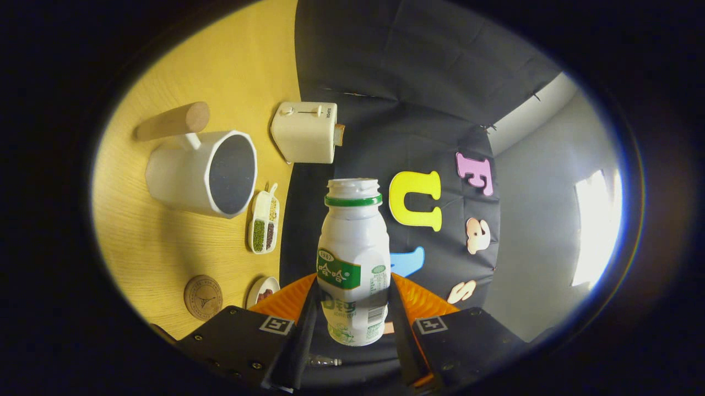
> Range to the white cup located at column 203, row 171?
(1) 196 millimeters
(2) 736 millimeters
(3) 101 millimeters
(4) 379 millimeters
3
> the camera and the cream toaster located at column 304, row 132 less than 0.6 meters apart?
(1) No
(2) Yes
2
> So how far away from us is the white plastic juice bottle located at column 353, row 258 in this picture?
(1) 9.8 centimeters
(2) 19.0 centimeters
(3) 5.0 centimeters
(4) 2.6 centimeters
1
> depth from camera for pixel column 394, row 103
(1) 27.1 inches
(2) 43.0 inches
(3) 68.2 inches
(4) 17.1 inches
2
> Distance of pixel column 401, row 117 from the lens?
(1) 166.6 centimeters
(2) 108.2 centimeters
2
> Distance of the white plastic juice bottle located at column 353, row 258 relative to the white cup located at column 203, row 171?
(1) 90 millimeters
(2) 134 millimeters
2
